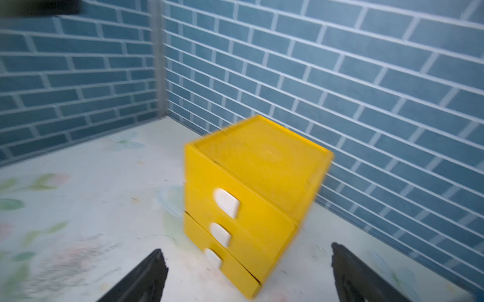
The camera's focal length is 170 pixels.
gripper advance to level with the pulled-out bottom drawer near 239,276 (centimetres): 11.7
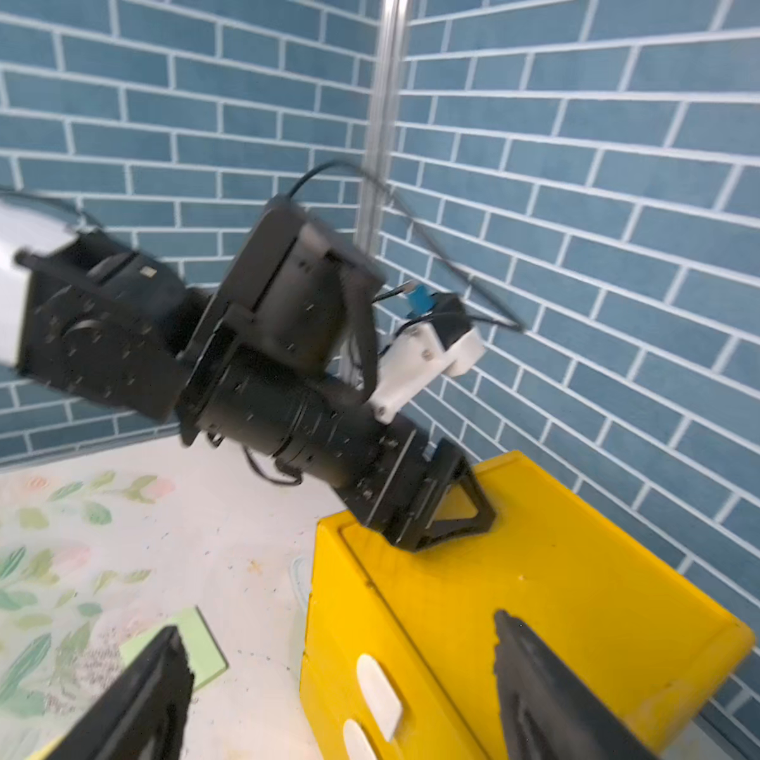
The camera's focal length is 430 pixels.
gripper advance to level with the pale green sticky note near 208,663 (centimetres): 20.8
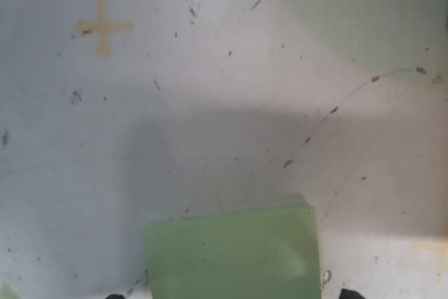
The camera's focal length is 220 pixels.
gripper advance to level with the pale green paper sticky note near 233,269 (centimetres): 1.3
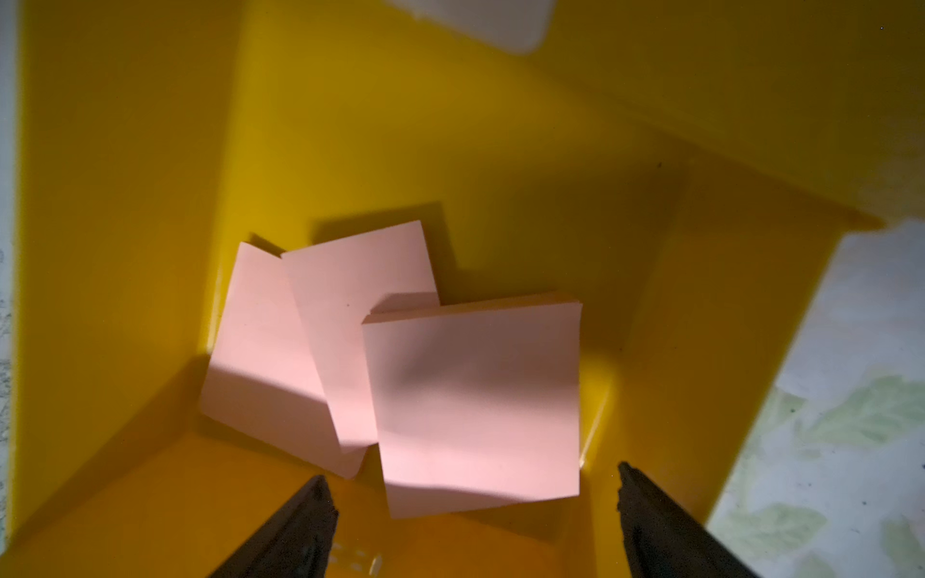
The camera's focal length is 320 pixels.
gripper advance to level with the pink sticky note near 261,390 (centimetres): 5.1
